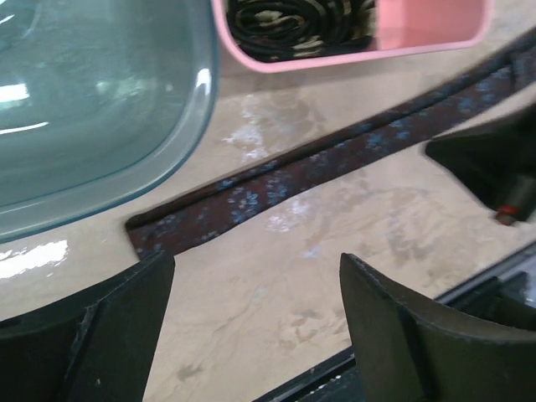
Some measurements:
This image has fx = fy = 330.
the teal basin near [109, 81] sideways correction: left by 10.3 centimeters
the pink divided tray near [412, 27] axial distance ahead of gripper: 25.9 centimeters
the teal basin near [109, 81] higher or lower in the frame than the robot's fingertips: higher
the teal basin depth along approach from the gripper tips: 12.9 centimeters
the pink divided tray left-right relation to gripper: right
